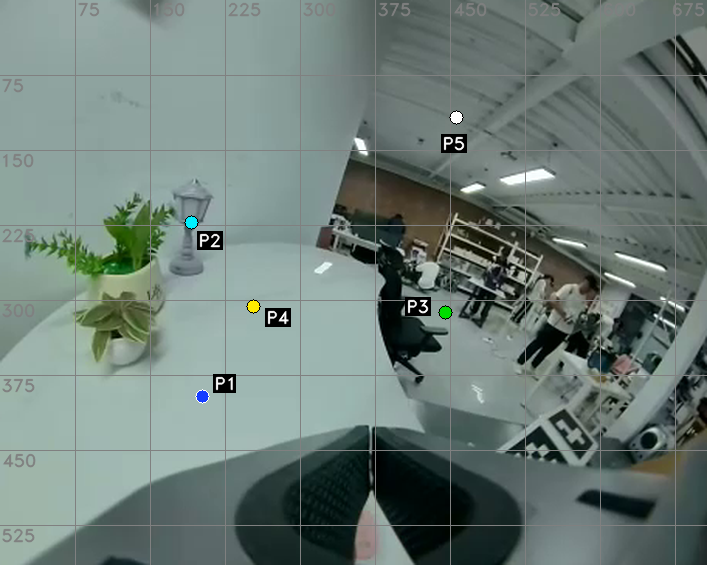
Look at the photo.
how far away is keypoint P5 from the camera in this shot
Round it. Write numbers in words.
One hundred five inches

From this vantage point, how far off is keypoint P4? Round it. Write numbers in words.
Seventeen inches

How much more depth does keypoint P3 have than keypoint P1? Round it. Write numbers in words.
One hundred fifty-six inches

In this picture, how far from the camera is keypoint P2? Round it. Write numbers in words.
Seventeen inches

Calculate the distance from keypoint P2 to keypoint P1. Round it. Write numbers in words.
Fourteen inches

